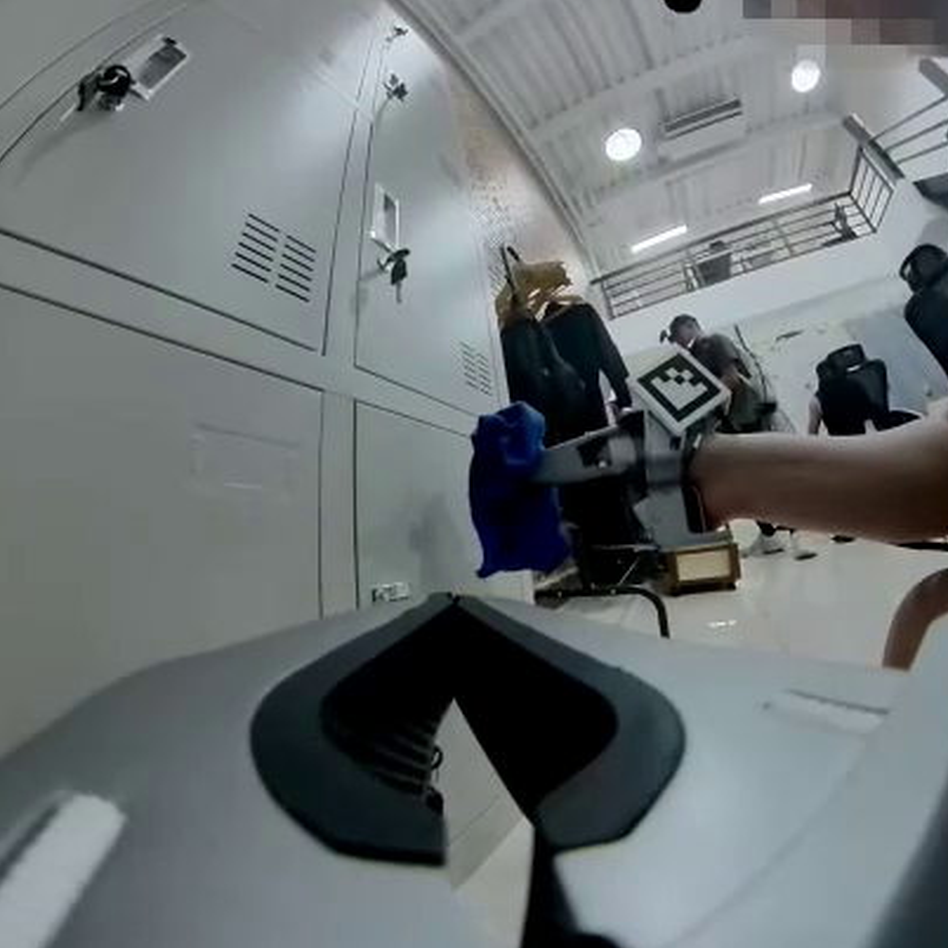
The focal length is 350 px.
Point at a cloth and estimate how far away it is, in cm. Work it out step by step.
Position in the image: (508, 489)
Endpoints: (470, 493), (548, 485)
Size in pixels = sqrt((548 - 470)^2 + (493 - 485)^2) = 78 px
Physical size: about 6.8 cm
Depth = focal length * physical size / size in pixels = 350 * 6.8 / 78 = 30.5 cm
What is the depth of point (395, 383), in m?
0.331
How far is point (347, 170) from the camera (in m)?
0.351
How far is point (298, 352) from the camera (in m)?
0.250
